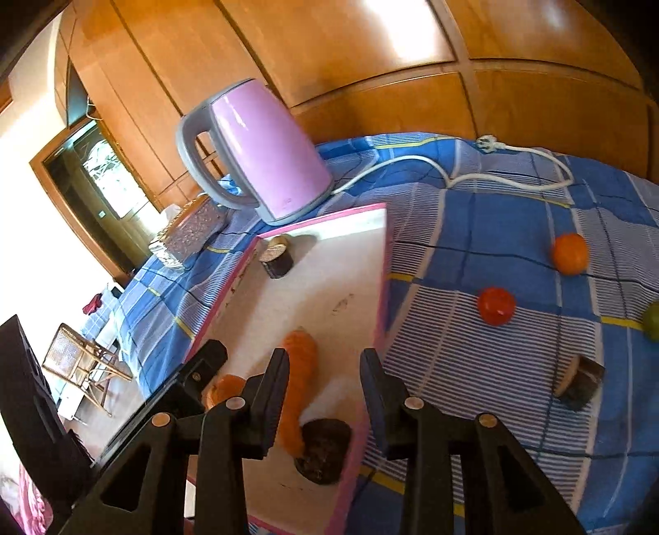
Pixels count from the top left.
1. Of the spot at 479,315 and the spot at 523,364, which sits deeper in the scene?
spot at 479,315
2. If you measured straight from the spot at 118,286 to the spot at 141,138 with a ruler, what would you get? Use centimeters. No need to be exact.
150
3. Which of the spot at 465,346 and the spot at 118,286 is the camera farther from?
spot at 118,286
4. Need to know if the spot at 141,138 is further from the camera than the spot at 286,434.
Yep.
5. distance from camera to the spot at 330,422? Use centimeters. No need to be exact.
14
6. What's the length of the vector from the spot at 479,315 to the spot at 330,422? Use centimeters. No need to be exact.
13
